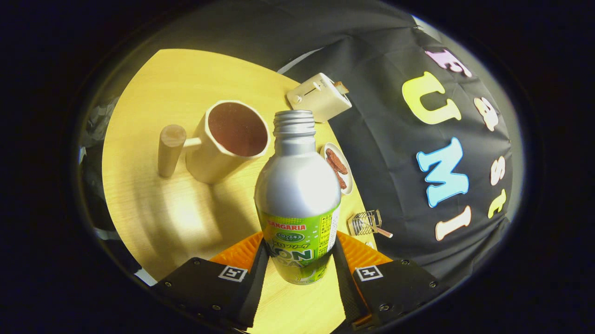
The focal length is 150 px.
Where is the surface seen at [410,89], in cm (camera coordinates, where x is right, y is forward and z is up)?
(57.8, 51.8, 50.9)

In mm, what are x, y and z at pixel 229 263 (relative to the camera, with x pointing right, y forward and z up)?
(-50, 79, -73)

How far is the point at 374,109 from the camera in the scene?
65.4 cm

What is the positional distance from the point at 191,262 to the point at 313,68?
1.126 meters

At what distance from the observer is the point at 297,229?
89mm

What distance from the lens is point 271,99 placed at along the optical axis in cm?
44.3

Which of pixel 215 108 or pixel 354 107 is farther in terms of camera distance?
pixel 354 107

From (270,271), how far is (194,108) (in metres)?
0.389

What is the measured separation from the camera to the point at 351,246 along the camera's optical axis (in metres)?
0.108

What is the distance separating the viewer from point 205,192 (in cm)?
20.1

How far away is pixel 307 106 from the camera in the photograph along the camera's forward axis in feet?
1.456

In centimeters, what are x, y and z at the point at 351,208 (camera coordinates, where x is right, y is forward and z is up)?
(18.4, 52.1, -14.6)

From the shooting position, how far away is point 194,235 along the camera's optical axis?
0.159 metres

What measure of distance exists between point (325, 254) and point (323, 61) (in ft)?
3.650

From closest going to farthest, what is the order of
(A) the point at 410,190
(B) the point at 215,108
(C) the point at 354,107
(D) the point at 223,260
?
1. (D) the point at 223,260
2. (B) the point at 215,108
3. (A) the point at 410,190
4. (C) the point at 354,107

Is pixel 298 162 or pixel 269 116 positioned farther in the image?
pixel 269 116

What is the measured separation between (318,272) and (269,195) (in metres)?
0.111

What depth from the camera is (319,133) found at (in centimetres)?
57.8

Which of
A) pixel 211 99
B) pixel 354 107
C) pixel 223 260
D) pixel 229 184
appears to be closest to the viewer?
pixel 223 260

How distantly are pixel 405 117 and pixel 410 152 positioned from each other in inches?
8.09

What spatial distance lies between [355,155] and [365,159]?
0.055 metres

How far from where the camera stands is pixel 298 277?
4.57 inches
